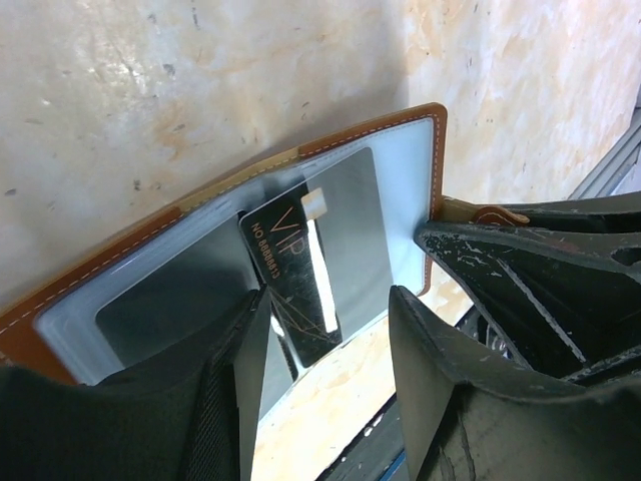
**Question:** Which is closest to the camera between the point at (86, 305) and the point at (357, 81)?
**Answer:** In this photo, of the point at (86, 305) and the point at (357, 81), the one closer to the camera is the point at (86, 305).

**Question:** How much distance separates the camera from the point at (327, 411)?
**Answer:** From where the picture was taken, the point at (327, 411) is about 22.6 centimeters away.

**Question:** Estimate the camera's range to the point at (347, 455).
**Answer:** The depth of the point at (347, 455) is 25.7 centimeters.

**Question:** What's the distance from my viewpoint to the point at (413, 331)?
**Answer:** The point at (413, 331) sits 10.1 centimeters from the camera.

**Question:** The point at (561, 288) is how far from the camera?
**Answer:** The camera is separated from the point at (561, 288) by 15.5 centimeters.

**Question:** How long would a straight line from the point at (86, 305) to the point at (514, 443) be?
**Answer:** The straight-line distance between the point at (86, 305) and the point at (514, 443) is 10.1 centimeters.

